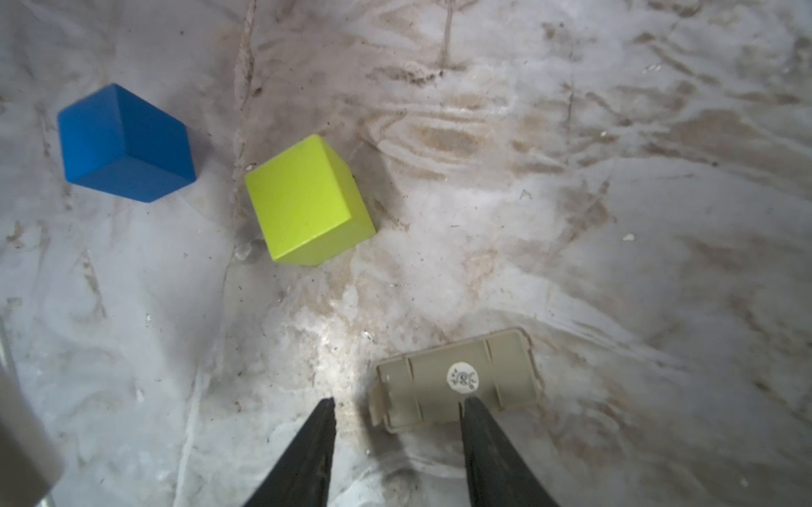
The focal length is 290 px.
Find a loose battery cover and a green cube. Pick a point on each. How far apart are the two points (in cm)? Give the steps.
Loose battery cover: at (457, 381), depth ≈ 10.3 cm
Green cube: at (308, 197), depth ≈ 9.1 cm
Difference in the image plane ≈ 7.8 cm
Depth difference = 10.3 - 9.1 = 1.2 cm
Total distance = sqrt(difference in the image plane^2 + depth difference^2) = sqrt(7.8^2 + 1.2^2) = 7.9 cm
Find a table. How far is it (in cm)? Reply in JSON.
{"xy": [615, 220], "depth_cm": 10.1}
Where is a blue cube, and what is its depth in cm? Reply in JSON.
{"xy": [125, 143], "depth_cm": 10.7}
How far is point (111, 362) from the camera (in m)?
0.134
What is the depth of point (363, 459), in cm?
10.8
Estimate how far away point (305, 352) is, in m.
0.117
